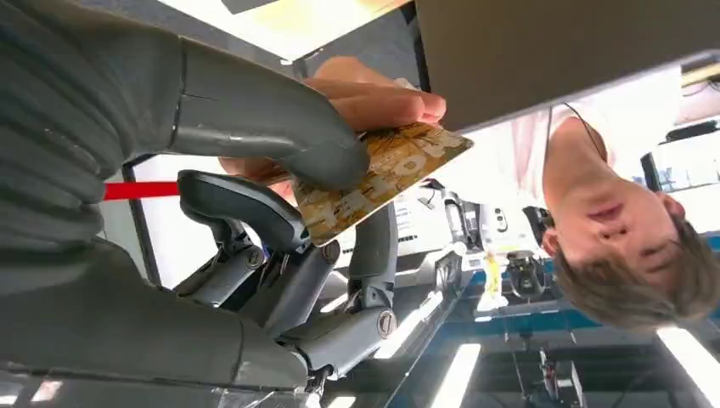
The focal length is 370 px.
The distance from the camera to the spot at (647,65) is 173mm.
